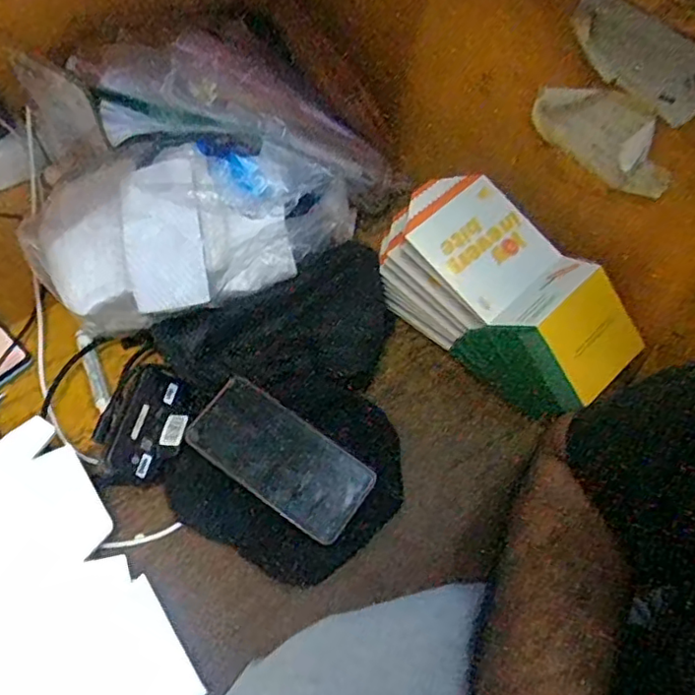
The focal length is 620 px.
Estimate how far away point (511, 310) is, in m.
0.526
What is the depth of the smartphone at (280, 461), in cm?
54.4
